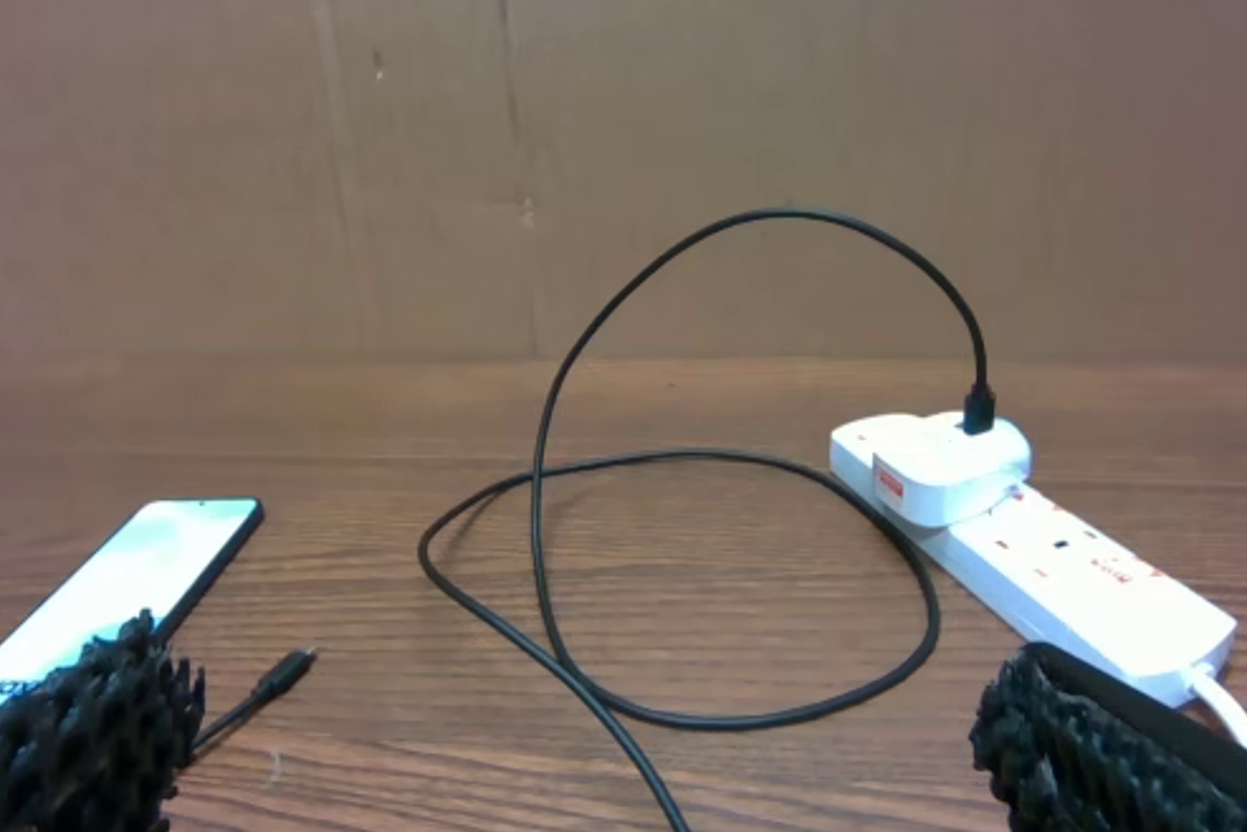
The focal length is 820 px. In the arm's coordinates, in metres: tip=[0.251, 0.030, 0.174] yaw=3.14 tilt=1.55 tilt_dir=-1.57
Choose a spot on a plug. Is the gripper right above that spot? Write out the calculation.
Plug: pixel (282, 671)
Spot straight below the gripper: below the picture
Gap right in the picture ≈ -0.155 m
Gap up in the picture ≈ 0.195 m
Picture right, in the arm's axes = (cos(yaw), sin(yaw)) = (cos(3.14), sin(3.14)) = (-1.000, 0.002)
Picture up, in the arm's axes = (-sin(yaw), cos(yaw)) = (-0.002, -1.000)
Move = gap right × picture right + gap up × picture up = -0.155 × (-1.000, 0.002) + 0.195 × (-0.002, -1.000) = (0.155, -0.195) m
New position = tip + move = (0.251, 0.030) + (0.155, -0.195) = (0.406, -0.165) m
Length of the move = √(0.155² + (-0.195)²) = 0.249 m
Lined up (within 0.02 m)? 0.249 ≥ 0.02, so no
